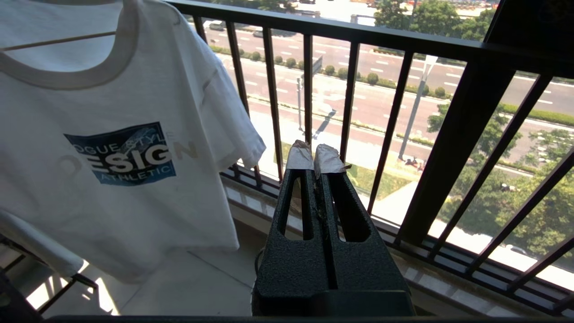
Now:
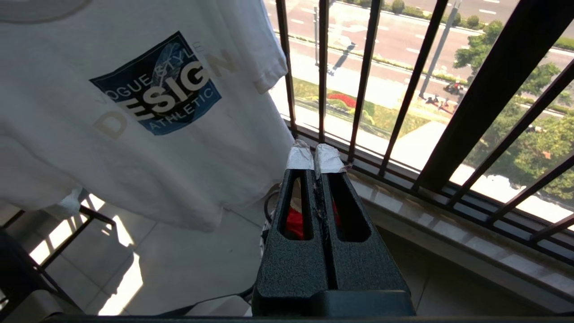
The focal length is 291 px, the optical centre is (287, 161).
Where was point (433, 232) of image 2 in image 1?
[419, 286]
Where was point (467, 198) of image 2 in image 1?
[444, 250]
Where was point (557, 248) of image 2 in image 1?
[532, 297]
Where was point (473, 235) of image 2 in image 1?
[456, 287]
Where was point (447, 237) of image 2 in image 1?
[431, 289]
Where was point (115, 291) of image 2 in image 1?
out of view
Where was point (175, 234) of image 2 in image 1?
[158, 295]
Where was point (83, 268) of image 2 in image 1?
out of view
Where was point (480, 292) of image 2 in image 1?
out of view
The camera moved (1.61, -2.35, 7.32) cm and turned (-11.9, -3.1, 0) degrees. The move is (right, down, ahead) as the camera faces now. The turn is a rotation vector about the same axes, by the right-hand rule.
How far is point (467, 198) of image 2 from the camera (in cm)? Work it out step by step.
In image 1: (444, 250)
Lens distortion: small
Without the rotation = (444, 250) rotated by (11.9, 3.1, 0) degrees = (458, 189)
Shift in x = 458 - 467 = -9 px, too small to triangulate
Depth by eye ≈ 101.1 cm
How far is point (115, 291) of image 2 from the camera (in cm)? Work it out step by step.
In image 1: out of view, so can't triangulate
Depth by eye ≈ 123.5 cm
